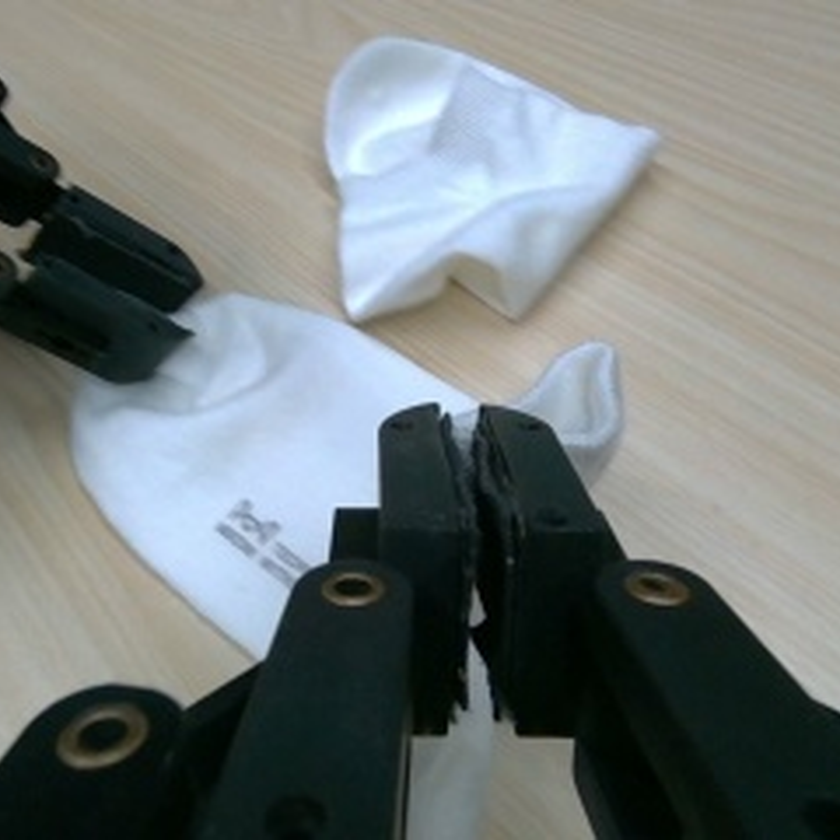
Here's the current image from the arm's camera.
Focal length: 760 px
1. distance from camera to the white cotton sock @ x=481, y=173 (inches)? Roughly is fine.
Depth: 9 inches.
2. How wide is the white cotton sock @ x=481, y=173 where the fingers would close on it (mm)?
roughly 87 millimetres
